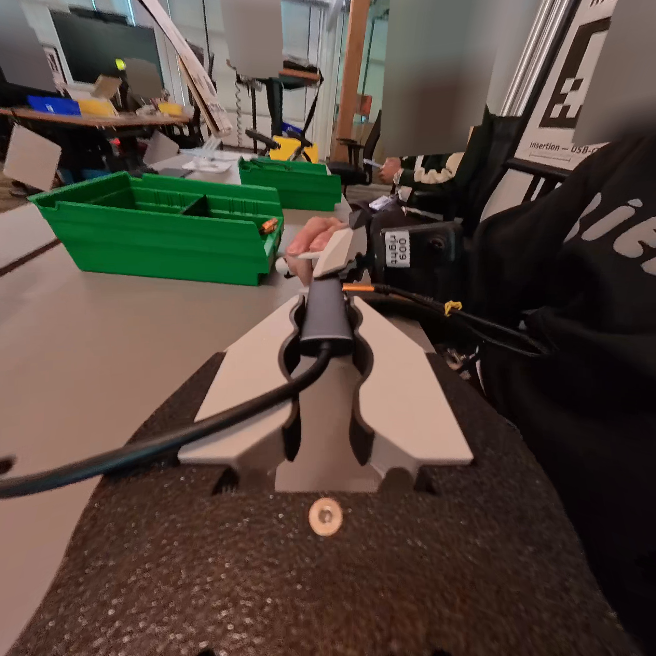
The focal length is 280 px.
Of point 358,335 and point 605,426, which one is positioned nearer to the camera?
point 358,335

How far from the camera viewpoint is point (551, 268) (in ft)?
1.146

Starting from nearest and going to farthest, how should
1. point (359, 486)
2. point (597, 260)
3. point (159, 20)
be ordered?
point (359, 486) < point (597, 260) < point (159, 20)

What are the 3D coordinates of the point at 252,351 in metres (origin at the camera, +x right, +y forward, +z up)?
(-0.026, 0.096, -0.008)

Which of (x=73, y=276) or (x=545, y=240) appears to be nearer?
(x=545, y=240)

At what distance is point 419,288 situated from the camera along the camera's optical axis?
1.301 ft

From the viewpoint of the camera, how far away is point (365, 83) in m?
4.754

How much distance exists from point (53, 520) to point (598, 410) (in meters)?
0.430

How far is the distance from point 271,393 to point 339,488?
0.172 meters

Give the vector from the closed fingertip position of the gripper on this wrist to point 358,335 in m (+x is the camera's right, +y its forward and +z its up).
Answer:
(0.012, -0.047, -0.017)

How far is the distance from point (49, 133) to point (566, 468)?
155.17 inches

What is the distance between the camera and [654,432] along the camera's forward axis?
0.213 metres

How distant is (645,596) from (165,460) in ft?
1.044

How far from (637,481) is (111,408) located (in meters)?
0.426

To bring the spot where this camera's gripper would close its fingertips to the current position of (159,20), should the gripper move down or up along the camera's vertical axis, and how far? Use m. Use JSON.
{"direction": "up", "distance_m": 0.938}

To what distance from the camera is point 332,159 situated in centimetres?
359.5

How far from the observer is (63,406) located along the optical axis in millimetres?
239

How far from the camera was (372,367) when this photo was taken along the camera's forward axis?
90mm

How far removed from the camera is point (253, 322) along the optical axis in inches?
14.26

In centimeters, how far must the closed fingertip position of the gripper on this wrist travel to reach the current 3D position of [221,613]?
12.7

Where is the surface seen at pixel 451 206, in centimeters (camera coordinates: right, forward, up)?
(55.1, 122.5, 53.9)

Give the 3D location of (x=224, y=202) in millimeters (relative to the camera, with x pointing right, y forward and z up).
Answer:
(-200, 532, 243)

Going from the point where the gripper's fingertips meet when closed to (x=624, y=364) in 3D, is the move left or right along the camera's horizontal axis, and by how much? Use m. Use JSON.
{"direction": "right", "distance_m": 0.251}

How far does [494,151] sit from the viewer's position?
45.18 inches

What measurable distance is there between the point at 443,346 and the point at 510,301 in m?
0.114

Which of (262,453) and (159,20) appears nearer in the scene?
(262,453)

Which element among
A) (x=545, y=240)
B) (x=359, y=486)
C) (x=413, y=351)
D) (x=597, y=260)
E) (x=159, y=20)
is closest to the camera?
(x=413, y=351)
